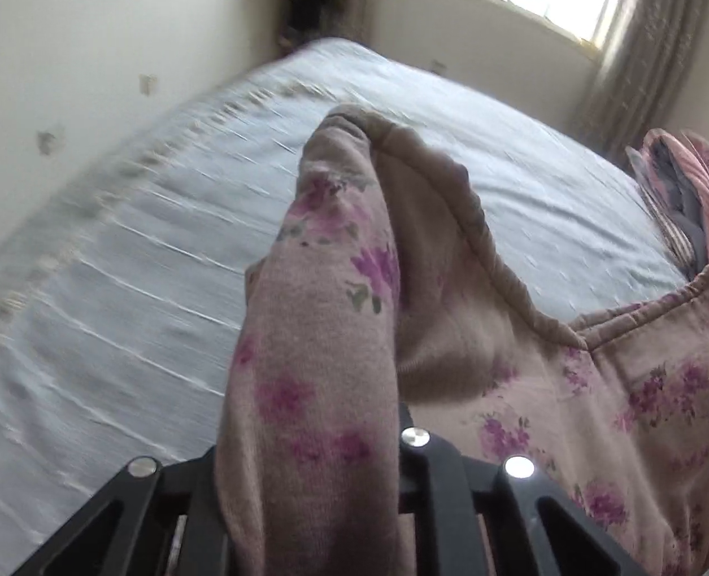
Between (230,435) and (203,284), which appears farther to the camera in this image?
(203,284)

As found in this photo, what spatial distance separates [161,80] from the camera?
43.42 inches

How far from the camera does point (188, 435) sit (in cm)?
24.5

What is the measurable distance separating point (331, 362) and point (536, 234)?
0.62 meters

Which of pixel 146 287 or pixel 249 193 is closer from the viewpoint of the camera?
pixel 146 287

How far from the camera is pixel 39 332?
23.8 cm

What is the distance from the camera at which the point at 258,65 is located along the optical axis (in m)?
1.75

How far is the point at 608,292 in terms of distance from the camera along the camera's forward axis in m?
0.53

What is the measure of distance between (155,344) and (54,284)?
0.15 meters

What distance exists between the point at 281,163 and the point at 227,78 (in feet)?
4.94

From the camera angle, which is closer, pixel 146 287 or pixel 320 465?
pixel 320 465

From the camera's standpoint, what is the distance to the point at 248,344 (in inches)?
3.05

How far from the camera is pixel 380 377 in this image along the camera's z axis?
0.08m

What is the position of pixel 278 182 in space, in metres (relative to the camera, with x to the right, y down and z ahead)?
(-0.109, -0.154, 0.480)

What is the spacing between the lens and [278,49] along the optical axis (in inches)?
73.37

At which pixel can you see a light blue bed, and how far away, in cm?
(116, 280), 31.0 cm

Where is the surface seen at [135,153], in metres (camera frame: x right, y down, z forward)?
(-0.339, -0.212, 0.435)

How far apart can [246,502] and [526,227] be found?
641mm
